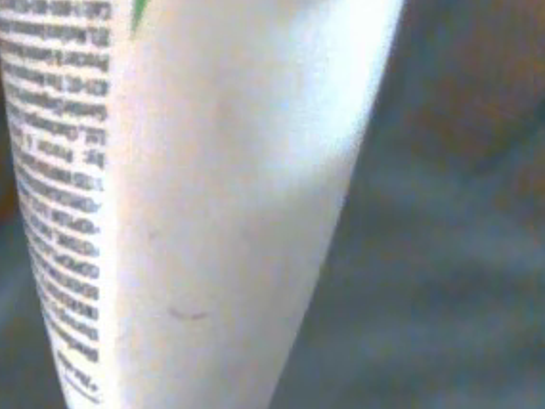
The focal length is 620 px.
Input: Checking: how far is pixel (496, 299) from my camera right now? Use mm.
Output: 231 mm, roughly.
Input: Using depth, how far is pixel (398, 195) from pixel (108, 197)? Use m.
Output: Best guess: 0.19 m.
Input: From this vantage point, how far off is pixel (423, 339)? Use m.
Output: 0.23 m, roughly.
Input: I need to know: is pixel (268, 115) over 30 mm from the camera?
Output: yes
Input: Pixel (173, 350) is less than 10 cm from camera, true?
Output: yes
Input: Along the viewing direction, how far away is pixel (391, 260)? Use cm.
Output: Close to 23 cm.
